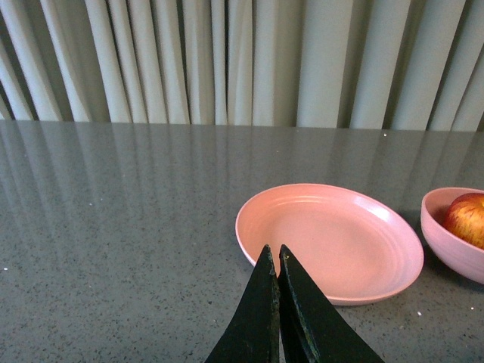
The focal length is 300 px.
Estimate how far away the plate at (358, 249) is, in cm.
31.0
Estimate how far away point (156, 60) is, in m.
0.65
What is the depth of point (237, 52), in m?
0.63
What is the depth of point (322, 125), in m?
0.72
